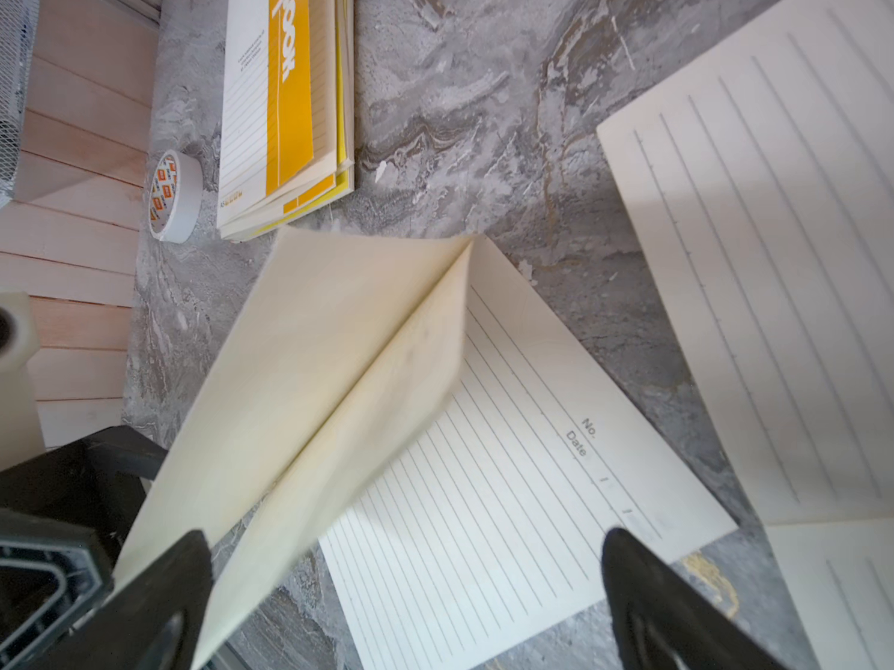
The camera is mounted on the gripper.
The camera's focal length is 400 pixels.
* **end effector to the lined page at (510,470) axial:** 7.3 cm
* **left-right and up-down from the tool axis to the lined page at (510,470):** 4.4 cm right, 4.8 cm down
